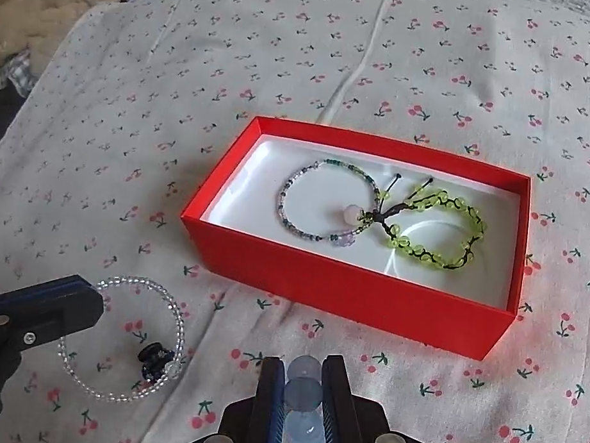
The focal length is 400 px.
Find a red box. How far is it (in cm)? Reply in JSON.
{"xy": [382, 301], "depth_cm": 18.9}
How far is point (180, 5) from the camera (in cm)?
45.1
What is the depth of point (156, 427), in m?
0.20
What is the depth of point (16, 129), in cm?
48.7
